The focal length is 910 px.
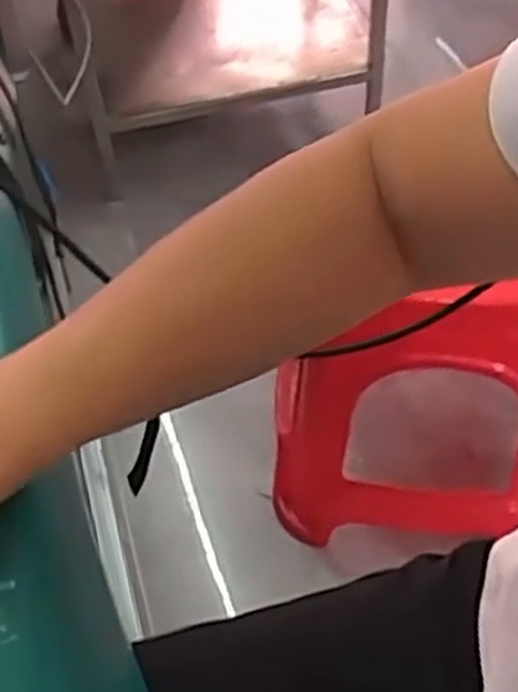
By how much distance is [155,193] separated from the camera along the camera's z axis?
164.0cm

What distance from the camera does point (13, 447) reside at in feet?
1.119

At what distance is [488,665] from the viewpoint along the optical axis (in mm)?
464

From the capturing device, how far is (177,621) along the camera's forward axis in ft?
3.764

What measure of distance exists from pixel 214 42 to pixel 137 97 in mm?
189

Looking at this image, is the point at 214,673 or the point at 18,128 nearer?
the point at 214,673

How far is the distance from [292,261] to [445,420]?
1.009 meters

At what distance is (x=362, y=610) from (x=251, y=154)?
125.5cm

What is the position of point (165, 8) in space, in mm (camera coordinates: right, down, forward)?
(-189, -679, 1802)

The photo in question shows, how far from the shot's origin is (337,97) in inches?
63.68

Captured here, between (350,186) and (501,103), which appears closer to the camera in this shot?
(501,103)

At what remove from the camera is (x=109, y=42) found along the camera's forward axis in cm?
173.0

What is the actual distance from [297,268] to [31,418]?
120 mm

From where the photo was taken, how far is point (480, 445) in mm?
1339

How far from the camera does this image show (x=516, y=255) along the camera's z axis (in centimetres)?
36.5

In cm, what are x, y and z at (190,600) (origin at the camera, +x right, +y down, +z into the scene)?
(-8.9, 32.3, 116.5)

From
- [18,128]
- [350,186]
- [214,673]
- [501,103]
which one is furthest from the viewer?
[18,128]

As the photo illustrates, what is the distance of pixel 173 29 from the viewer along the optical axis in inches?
68.94

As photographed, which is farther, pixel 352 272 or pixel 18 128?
pixel 18 128

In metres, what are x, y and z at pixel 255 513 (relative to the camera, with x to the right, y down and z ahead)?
(-0.008, 0.233, 1.282)

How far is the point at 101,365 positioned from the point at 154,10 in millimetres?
1593

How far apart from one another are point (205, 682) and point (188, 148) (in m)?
1.234

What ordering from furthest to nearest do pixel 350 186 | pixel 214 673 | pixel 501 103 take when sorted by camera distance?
1. pixel 214 673
2. pixel 350 186
3. pixel 501 103
